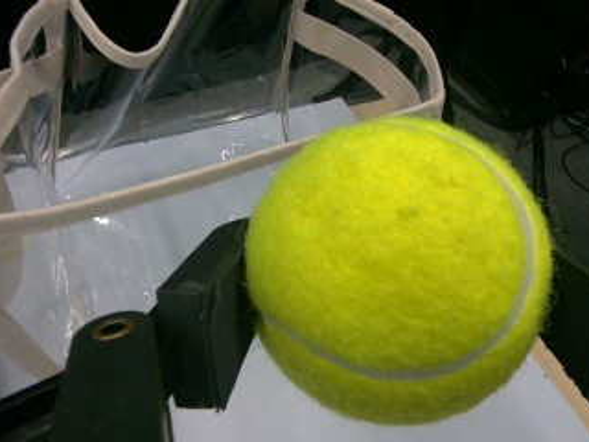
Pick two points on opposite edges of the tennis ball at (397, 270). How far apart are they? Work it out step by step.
Real size ≈ 6.0 cm
Endpoints: (247, 270), (551, 270)
Size in the image = 551 - 247 = 304 px
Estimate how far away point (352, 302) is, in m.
0.070
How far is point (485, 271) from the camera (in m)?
0.070
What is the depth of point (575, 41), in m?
1.419
